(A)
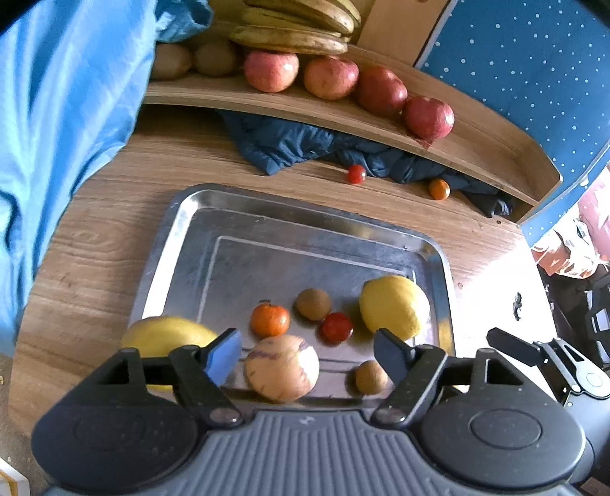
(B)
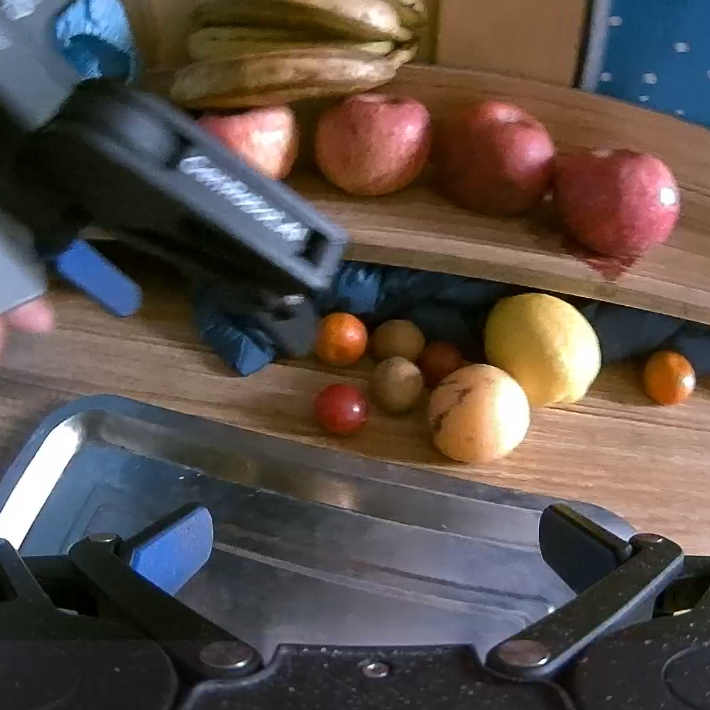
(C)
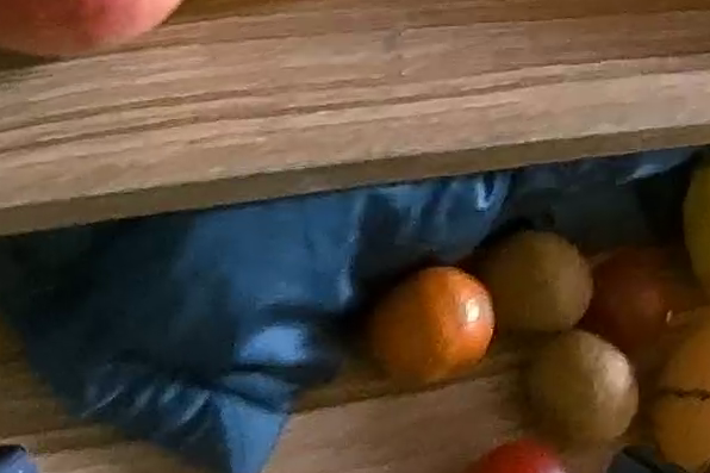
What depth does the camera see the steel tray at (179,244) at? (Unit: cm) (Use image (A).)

The steel tray at (179,244) sits about 24cm away.

